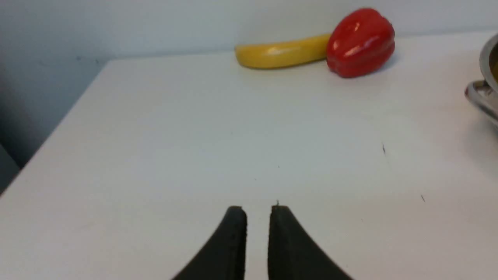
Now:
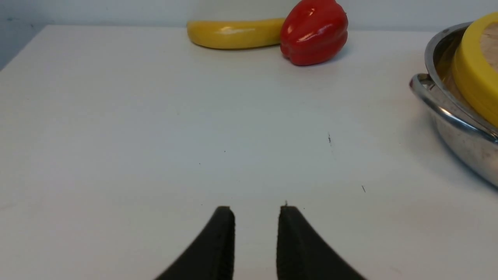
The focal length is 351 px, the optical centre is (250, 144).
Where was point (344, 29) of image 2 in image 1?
[392, 40]
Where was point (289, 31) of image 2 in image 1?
[335, 47]
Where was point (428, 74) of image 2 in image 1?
[485, 80]
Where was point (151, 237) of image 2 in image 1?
hidden
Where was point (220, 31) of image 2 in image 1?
[267, 52]
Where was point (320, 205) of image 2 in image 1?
[379, 219]
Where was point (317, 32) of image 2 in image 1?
[364, 46]
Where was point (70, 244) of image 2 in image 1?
[148, 261]
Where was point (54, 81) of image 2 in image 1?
[121, 112]
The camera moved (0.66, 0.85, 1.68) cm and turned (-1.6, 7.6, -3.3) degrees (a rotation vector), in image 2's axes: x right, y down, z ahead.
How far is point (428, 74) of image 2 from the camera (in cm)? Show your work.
Same point in image 1: (485, 80)
Lens distortion: small
Corrected for the turn = (485, 80) rotated by (1.6, -7.6, 3.3) degrees = (427, 86)
Disparity in y = 86 - 74 = 12 px
Pixels from centre = 86 - 144 = -58 px
Depth = (focal length · move down - pixels from centre · move ahead) / disparity = (351 · 0.85 - (-58) · 1.68) / 12 = (298.35 - (-97.44)) / 12 = 395.79 / 12 = 33.0 cm
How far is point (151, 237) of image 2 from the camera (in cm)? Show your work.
Same point in image 1: hidden, so can't triangulate
Depth ≈ 27.3 cm
